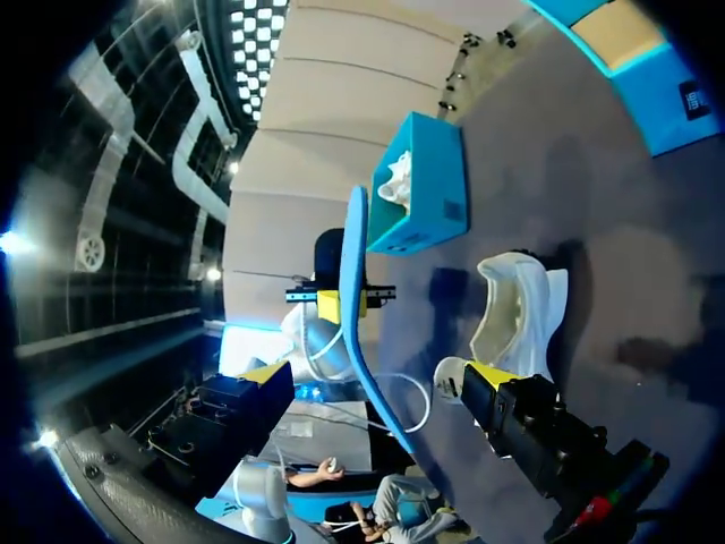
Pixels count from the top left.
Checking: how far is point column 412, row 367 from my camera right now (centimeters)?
68.0 cm or so.
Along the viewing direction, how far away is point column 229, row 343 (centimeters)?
163.1 cm from the camera.
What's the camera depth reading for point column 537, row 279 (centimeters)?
It's roughly 24.2 cm from the lens.
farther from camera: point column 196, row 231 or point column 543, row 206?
The more distant is point column 196, row 231.
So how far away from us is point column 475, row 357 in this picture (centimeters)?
I'd estimate 27.0 cm.
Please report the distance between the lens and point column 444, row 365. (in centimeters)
Estimated at 26.5 cm.
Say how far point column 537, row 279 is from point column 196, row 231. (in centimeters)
roughly 612.7 cm
